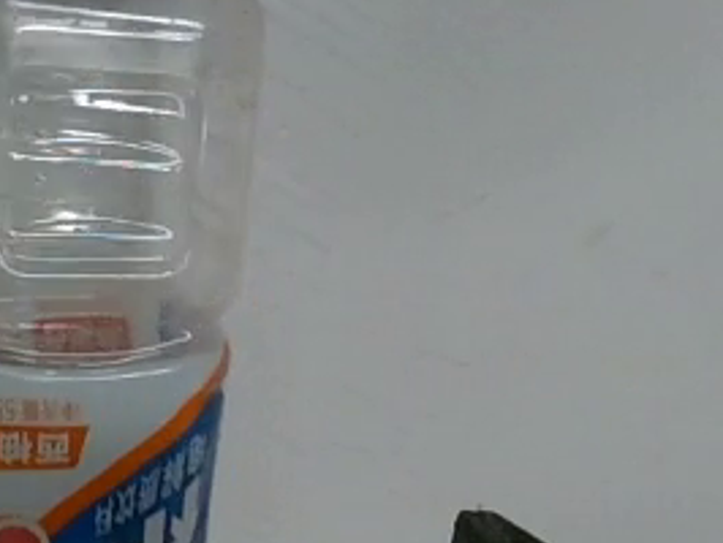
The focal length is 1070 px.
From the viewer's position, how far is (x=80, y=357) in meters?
0.19

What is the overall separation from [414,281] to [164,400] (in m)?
0.10

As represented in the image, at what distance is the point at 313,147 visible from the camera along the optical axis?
0.855 ft

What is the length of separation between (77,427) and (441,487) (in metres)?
0.14

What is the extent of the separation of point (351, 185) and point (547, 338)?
0.252 ft

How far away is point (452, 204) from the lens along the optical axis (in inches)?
11.11

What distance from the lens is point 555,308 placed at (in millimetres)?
305

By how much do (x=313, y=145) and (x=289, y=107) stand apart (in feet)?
0.04

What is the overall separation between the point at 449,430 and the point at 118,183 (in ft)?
0.39

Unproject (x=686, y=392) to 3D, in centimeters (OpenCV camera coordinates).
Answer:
(9.6, 3.7, 33.5)

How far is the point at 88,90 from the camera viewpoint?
0.23m

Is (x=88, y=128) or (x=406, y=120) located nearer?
(x=88, y=128)

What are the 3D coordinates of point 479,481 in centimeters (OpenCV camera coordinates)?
(3.3, 6.0, 30.9)

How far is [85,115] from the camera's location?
0.23 m

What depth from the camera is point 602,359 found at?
0.32 metres

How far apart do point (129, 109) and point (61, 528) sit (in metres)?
0.10

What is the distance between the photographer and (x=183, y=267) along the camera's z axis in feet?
0.82

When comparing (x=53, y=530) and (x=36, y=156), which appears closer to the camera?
(x=53, y=530)

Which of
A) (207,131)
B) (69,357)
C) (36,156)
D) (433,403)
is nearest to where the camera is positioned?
(69,357)

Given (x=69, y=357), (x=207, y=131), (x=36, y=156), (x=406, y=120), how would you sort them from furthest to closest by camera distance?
(x=406, y=120) → (x=207, y=131) → (x=36, y=156) → (x=69, y=357)

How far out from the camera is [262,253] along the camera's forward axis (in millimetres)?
260

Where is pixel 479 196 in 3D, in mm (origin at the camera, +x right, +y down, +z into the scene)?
(29, -18, 285)

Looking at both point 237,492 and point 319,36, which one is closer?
point 319,36
